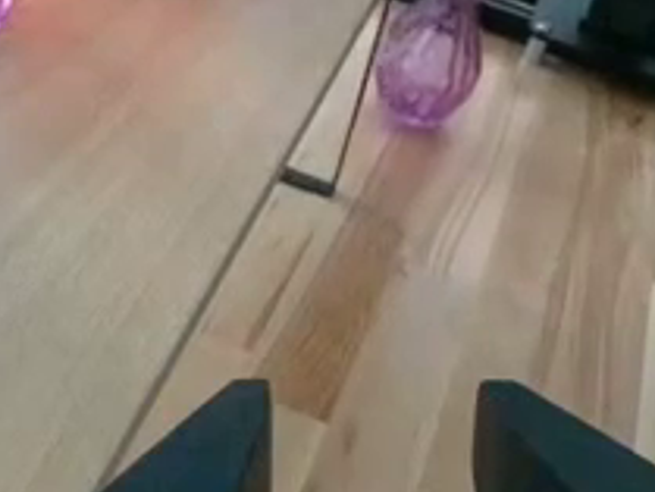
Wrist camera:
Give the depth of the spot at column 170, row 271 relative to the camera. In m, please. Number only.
0.279
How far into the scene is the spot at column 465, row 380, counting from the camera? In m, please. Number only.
0.474
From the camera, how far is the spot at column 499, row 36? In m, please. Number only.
0.719
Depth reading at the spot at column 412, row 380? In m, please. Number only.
0.467
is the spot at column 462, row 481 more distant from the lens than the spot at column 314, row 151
No.
